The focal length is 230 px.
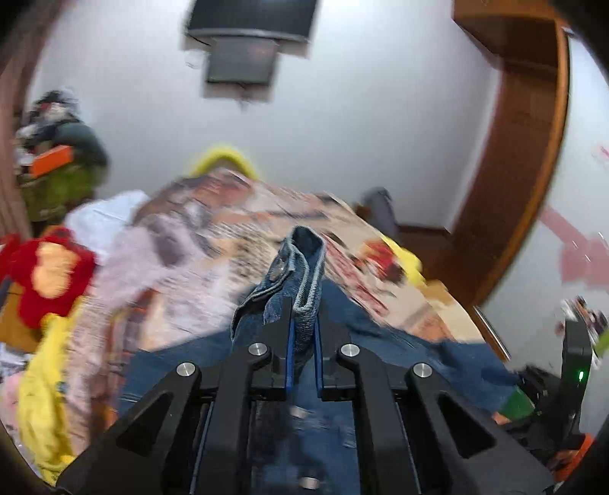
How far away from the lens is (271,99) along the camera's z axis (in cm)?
122.7

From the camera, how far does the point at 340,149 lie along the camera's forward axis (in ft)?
4.96

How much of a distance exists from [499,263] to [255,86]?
178.1 cm

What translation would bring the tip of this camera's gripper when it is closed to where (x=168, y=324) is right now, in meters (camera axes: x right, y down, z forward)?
(-0.244, 0.107, 0.216)

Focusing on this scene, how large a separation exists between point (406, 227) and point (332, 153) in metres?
1.05

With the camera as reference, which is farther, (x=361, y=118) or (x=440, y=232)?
(x=440, y=232)

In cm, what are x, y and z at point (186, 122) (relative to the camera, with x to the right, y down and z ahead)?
(-73.9, -76.2, 117.4)

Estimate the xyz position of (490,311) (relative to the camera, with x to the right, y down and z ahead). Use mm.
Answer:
(1133, 407, 1056)

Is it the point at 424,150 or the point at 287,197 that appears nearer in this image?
the point at 287,197

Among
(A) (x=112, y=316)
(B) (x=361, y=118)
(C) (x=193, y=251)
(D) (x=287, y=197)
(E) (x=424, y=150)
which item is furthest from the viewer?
(E) (x=424, y=150)

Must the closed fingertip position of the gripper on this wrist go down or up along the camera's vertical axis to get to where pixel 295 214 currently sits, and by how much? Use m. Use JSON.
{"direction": "up", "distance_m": 0.129}

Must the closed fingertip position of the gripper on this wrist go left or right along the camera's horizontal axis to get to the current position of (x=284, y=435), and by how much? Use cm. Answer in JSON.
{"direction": "left", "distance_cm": 2.6}

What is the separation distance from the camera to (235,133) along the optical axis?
130.2 cm

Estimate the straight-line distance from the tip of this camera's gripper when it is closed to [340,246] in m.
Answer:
0.45

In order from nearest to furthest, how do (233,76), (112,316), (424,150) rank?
(112,316) < (233,76) < (424,150)

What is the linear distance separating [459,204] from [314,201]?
1928 millimetres

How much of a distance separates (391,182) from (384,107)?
0.62 m

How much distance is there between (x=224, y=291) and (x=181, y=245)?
0.23 metres

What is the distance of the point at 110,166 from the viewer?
3.755 ft

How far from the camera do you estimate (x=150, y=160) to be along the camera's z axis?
1.23 m

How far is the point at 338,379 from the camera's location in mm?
64

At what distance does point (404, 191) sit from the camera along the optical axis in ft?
6.01

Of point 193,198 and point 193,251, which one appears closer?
point 193,251

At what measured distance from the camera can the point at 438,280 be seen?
1544mm

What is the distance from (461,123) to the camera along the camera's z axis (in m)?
1.53

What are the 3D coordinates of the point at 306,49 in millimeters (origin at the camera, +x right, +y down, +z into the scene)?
(4, -1197, 1060)

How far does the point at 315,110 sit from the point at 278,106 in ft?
0.79
